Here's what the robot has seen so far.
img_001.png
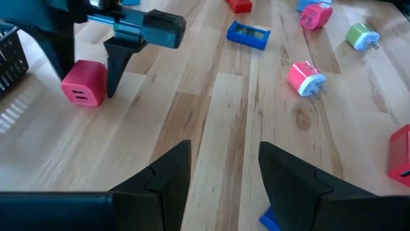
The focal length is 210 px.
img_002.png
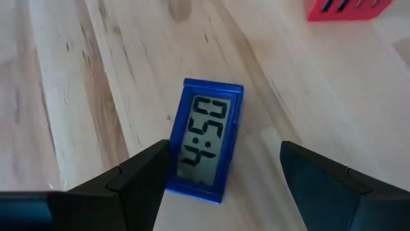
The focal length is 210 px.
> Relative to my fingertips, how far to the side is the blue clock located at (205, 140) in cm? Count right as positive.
-1.1
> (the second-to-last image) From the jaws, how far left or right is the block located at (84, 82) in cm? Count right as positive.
-13.4
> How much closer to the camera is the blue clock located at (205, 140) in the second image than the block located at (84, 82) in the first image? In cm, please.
9.4
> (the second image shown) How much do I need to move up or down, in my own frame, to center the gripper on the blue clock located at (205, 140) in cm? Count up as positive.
+0.5
